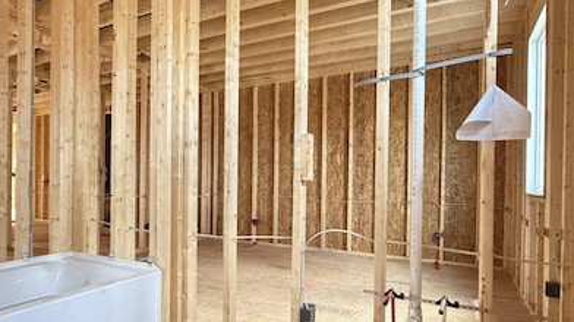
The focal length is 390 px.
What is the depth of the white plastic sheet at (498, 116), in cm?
158.1
